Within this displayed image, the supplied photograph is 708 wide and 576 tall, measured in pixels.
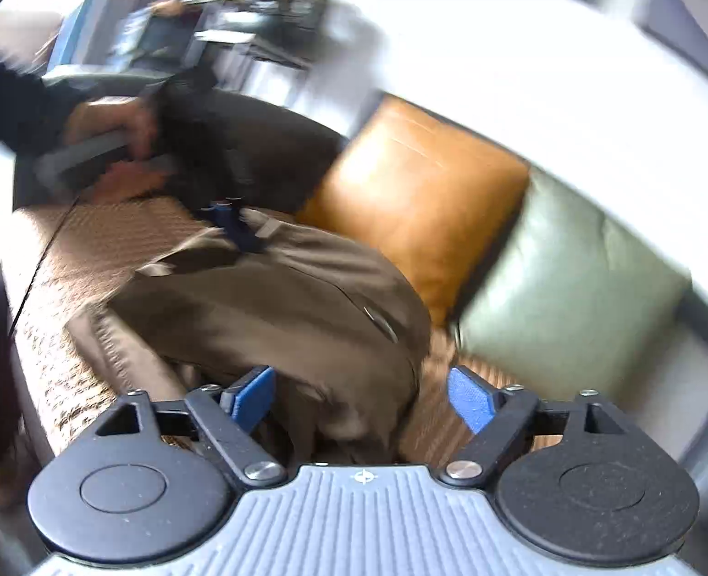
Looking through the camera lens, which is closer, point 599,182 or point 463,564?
point 463,564

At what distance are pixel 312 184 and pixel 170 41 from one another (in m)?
1.093

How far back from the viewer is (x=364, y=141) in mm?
763

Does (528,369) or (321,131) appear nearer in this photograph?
(528,369)

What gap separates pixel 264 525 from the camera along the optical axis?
0.041 meters

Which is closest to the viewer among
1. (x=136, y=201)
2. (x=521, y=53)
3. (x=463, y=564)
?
(x=463, y=564)

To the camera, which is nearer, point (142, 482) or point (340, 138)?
point (142, 482)

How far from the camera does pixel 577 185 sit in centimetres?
69.1

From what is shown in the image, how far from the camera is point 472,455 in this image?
58 mm

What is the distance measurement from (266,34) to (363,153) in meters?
0.590

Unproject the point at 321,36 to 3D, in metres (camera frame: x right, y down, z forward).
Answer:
(-0.125, -0.925, 0.987)

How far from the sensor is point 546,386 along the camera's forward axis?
575 mm

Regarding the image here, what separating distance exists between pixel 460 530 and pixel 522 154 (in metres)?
0.921

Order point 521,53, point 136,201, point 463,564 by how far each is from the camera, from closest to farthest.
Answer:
point 463,564, point 136,201, point 521,53

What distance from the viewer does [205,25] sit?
882 millimetres

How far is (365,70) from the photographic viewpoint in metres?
0.959

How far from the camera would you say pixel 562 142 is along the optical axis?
693 mm

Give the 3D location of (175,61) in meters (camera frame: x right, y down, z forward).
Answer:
(-0.812, -1.032, 1.114)

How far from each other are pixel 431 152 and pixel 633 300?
0.541 metres

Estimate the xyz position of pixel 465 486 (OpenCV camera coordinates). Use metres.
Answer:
(0.020, 0.035, 0.050)

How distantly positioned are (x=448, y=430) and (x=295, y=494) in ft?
1.279

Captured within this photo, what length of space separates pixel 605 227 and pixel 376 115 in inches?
23.97

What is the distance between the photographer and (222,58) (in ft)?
3.848
